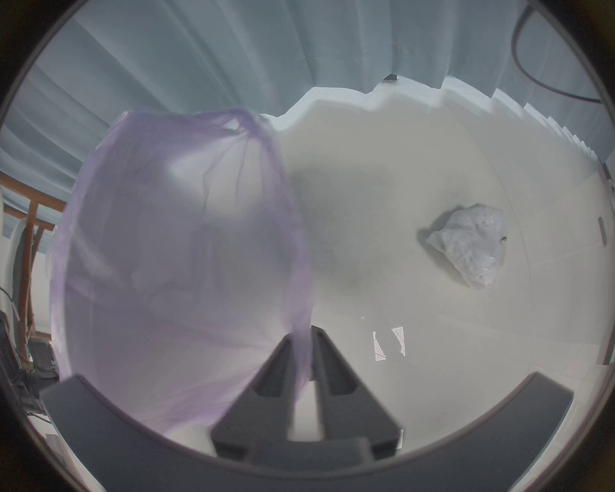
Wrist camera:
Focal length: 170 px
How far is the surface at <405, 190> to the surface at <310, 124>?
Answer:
257 mm
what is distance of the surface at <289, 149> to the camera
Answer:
320 mm
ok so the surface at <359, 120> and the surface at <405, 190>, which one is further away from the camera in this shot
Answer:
the surface at <359, 120>
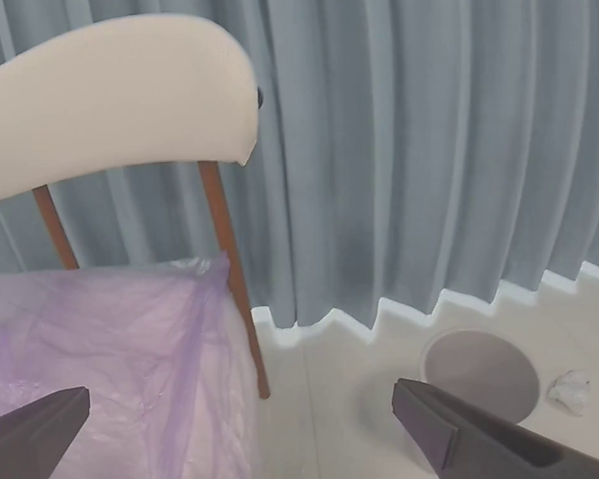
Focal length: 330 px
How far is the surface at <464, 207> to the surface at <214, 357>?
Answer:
819 mm
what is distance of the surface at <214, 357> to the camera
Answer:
317 mm
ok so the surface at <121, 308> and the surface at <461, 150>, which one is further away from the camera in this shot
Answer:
the surface at <461, 150>
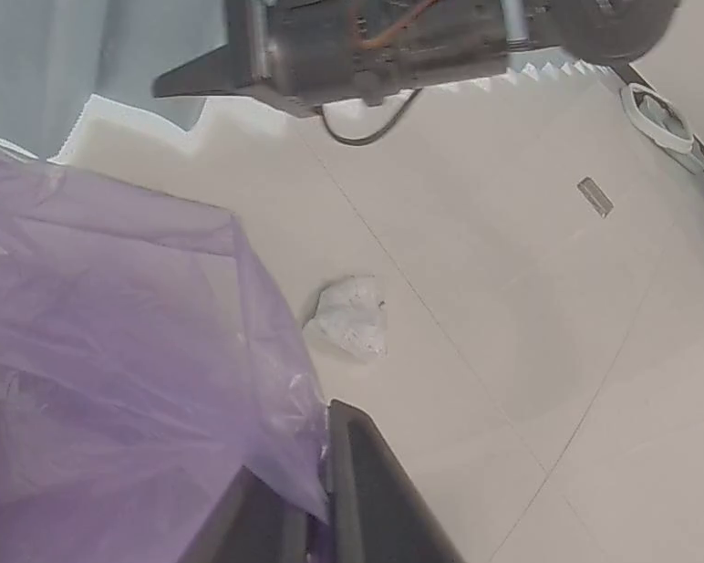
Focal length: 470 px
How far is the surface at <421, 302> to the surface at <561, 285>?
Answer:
389 mm
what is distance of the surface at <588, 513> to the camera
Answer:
707 mm
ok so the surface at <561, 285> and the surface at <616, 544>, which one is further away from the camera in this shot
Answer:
the surface at <561, 285>
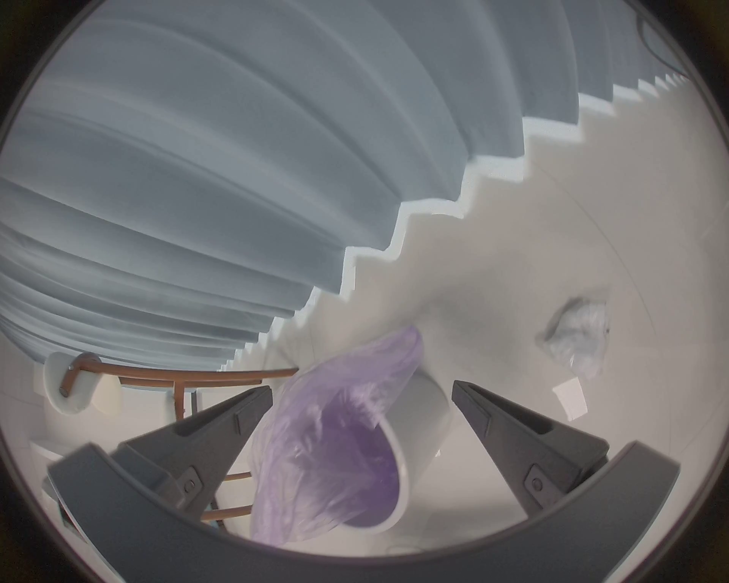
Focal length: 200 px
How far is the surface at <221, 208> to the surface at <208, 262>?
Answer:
166 mm
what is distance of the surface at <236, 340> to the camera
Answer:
780 mm
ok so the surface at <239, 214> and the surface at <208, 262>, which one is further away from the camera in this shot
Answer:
the surface at <208, 262>
